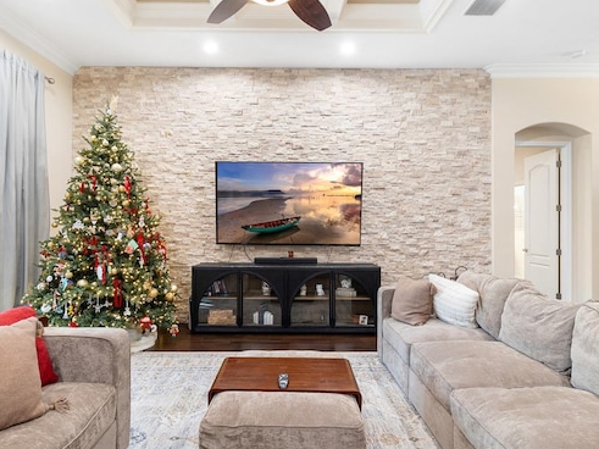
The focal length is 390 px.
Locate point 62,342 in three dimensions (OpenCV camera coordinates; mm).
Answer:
(-1106, 550, 1729)

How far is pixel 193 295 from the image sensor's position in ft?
13.8

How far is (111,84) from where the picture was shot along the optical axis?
4.55 metres

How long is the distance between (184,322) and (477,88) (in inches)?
176

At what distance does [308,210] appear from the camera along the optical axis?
4606 mm

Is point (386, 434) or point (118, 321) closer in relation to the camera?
point (386, 434)

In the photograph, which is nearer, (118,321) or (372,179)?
(118,321)

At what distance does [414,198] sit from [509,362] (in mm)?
2840

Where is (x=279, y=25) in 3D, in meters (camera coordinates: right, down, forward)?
(-0.19, -1.90, 3.76)

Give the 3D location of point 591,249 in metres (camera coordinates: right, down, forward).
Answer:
(3.44, 0.30, 4.78)

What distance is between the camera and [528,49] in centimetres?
430

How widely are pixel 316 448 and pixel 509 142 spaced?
4425mm

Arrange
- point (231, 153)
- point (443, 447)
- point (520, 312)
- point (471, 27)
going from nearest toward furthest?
1. point (443, 447)
2. point (520, 312)
3. point (471, 27)
4. point (231, 153)

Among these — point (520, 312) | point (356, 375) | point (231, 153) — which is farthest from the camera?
point (231, 153)

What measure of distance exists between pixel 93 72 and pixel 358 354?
4.35 metres

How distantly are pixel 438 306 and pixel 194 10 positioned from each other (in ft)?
11.4

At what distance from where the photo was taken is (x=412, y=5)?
3.87 meters

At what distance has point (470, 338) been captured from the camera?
2.64 metres

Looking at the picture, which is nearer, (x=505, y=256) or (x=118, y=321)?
(x=118, y=321)

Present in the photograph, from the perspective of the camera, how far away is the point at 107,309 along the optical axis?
356cm

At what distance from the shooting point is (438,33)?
389 centimetres

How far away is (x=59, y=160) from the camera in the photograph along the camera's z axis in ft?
14.0

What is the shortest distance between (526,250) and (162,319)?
5.15m
